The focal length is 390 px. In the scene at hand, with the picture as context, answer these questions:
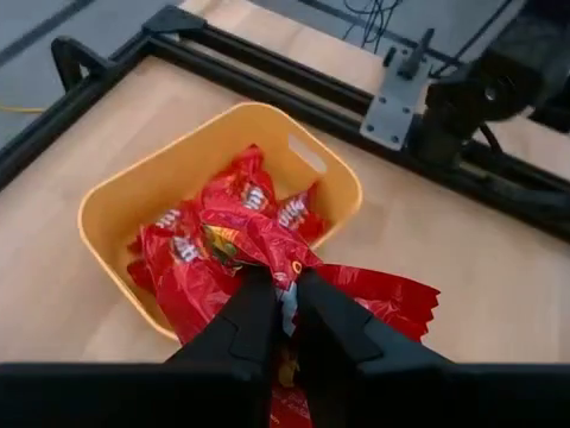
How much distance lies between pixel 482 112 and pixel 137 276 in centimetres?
33.5

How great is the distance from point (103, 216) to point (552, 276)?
1.473 feet

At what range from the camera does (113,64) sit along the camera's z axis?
0.433 metres

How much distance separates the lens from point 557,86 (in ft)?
1.068

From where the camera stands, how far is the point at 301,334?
0.303ft

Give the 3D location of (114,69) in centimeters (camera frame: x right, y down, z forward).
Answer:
(-20.0, -16.9, 43.5)

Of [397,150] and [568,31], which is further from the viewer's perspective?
[397,150]

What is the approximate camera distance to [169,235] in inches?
12.00

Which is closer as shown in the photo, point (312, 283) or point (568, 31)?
point (312, 283)

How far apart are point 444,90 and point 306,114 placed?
15.2 cm

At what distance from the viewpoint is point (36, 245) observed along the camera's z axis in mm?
329

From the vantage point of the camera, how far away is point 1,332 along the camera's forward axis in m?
0.288

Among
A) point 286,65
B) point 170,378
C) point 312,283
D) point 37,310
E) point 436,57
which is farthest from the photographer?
point 436,57

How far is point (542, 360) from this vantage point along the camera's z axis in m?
0.370

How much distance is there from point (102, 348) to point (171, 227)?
0.367 ft

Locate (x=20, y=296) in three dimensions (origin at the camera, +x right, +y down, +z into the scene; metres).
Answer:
(-0.223, 0.070, 0.305)

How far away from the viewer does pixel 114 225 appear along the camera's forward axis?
31.1 cm

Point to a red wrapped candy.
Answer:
(375, 295)
